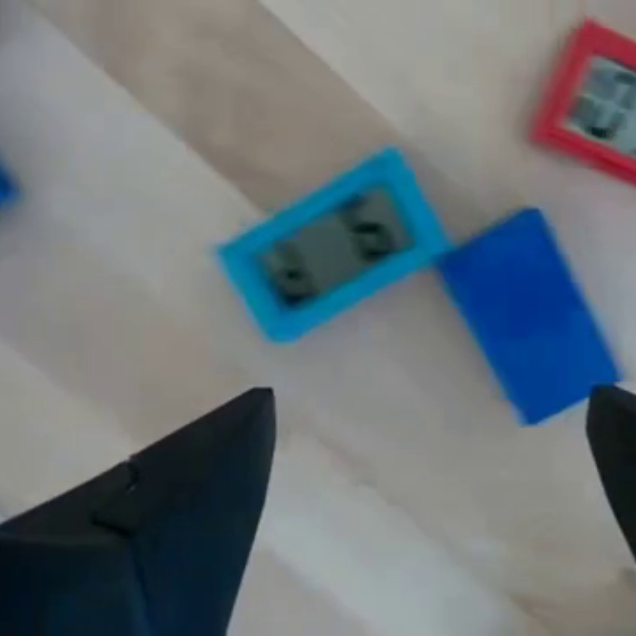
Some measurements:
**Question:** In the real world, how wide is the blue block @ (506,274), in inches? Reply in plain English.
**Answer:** 1.4 inches, roughly.

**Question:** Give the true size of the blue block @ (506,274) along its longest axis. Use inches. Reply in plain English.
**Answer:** I'd put the blue block @ (506,274) at 2.5 inches.

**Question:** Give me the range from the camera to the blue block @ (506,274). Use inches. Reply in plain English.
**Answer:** It's about 7.0 inches away.

